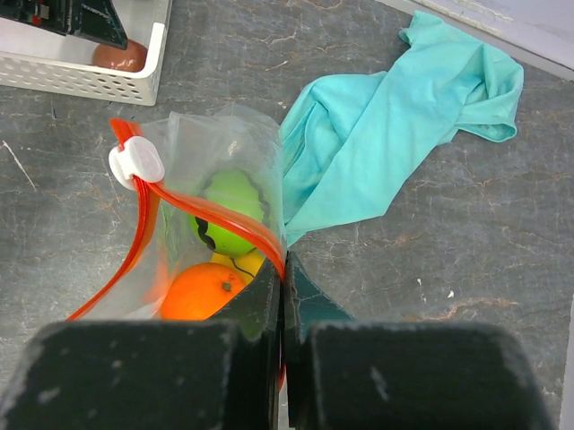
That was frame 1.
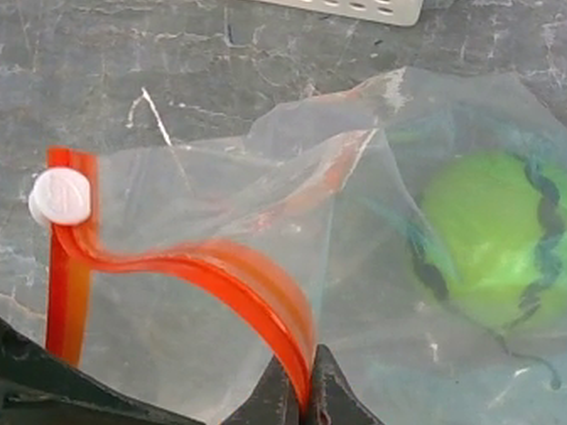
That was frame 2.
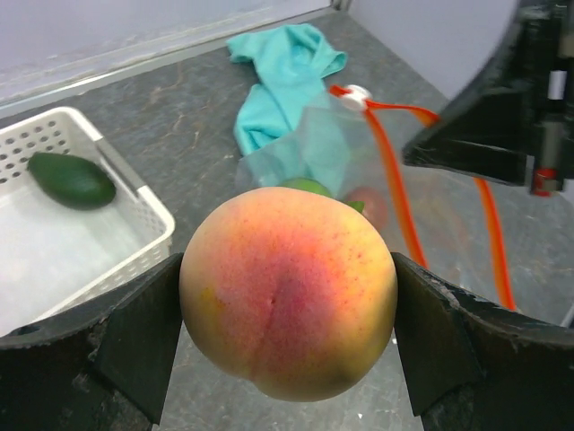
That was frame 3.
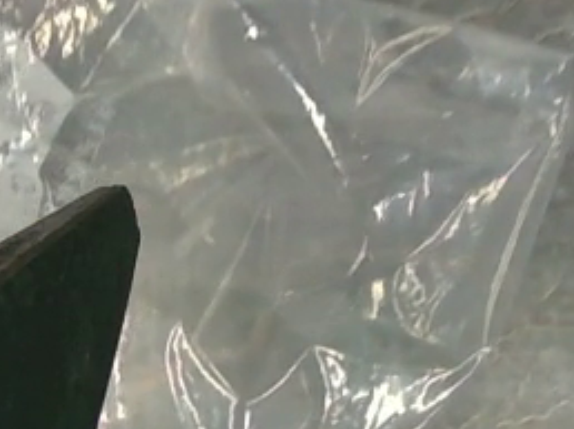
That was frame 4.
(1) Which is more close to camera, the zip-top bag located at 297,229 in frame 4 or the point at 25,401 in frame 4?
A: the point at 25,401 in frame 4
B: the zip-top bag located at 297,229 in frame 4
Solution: A
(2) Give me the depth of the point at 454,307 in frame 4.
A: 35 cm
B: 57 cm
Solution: A
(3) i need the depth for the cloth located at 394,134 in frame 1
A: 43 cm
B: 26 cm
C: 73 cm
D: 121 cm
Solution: A
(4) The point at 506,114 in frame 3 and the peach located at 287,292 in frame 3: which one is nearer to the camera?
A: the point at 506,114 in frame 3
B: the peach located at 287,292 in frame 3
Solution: B
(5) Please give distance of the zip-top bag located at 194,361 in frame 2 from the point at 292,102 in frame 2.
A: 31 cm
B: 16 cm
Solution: B
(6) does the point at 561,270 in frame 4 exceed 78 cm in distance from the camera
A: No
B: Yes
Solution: A
